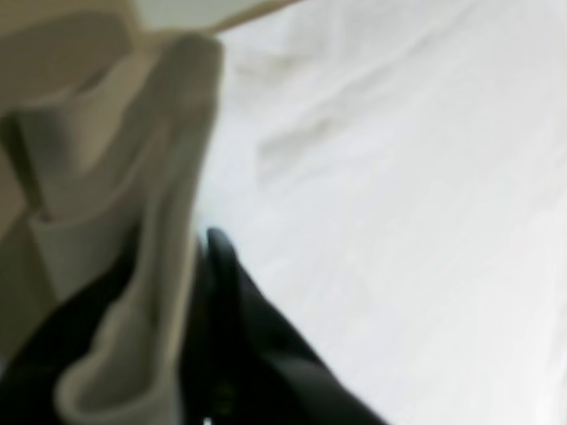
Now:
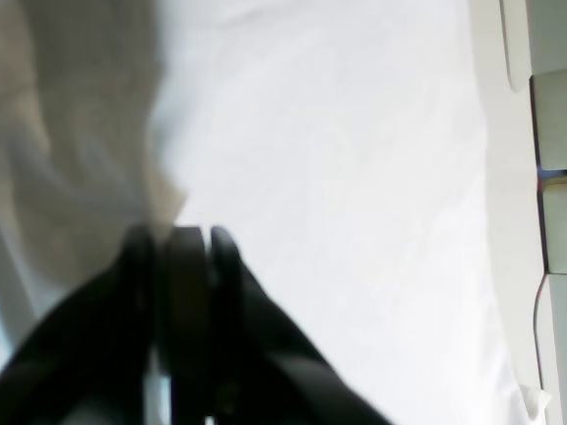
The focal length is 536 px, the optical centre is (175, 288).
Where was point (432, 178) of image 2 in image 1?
[543, 144]
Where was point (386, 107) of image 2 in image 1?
[522, 65]
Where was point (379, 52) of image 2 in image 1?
[525, 10]
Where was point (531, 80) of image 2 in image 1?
out of view
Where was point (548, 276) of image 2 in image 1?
out of view
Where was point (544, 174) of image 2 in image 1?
out of view
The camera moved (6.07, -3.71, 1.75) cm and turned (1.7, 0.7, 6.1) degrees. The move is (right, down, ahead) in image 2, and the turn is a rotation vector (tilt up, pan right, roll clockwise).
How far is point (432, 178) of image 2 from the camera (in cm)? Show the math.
In image 1: (543, 144)
Lens distortion: small
With the camera's turn undone = (543, 144) rotated by (-1.7, -0.7, -6.1) degrees = (514, 125)
Parallax in x = 514 − 432 = 82 px
Pixels from centre = 514 − 175 = 339 px
Depth = (focal length × move right − pixels from centre × move ahead) / parallax = (536 × 6.07 − 339 × 1.75) / 82 = (3253.52 − 593.25) / 82 = 2660.27 / 82 = 32.4 cm
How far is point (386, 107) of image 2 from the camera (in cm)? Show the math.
In image 1: (522, 65)
Lens distortion: small
With the camera's turn undone = (522, 65) rotated by (-1.7, -0.7, -6.1) degrees = (484, 51)
Parallax in x = 484 − 386 = 98 px
Pixels from centre = 484 − 175 = 309 px
Depth = (focal length × move right − pixels from centre × move ahead) / parallax = (536 × 6.07 − 309 × 1.75) / 98 = (3253.52 − 540.75) / 98 = 2712.77 / 98 = 27.7 cm
